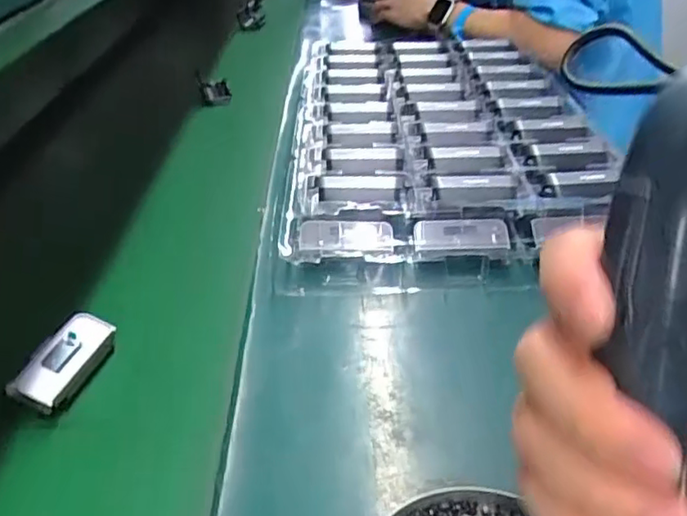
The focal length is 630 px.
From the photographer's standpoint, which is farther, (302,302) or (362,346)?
(302,302)

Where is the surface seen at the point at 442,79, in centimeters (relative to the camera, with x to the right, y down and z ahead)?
(11.6, -20.9, 73.6)

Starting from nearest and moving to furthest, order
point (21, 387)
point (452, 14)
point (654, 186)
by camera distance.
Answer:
point (654, 186) → point (21, 387) → point (452, 14)

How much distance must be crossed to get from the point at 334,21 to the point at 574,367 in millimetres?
1168

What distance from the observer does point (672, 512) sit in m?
0.181

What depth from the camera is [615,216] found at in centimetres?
19.5

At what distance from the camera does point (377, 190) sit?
510mm

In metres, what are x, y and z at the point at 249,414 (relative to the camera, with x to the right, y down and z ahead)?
(-0.056, 0.093, 0.372)

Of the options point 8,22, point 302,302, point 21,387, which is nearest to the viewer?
point 21,387

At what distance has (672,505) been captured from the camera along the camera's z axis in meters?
0.181

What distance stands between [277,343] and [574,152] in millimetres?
323

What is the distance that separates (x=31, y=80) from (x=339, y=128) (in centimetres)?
68.4

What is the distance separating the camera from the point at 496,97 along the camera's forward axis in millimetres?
678

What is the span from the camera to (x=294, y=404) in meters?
0.385

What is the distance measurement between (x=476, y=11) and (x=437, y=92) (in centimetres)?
32.3

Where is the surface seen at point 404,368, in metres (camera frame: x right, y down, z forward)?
(0.040, 0.072, 0.409)

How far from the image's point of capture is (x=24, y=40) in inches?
45.87

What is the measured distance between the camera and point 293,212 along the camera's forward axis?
0.544 m

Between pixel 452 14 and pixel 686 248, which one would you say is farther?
pixel 452 14

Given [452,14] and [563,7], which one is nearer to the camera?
[563,7]

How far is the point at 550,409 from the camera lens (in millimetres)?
200

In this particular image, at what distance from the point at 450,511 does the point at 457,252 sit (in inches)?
8.91

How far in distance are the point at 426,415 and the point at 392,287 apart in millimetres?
129
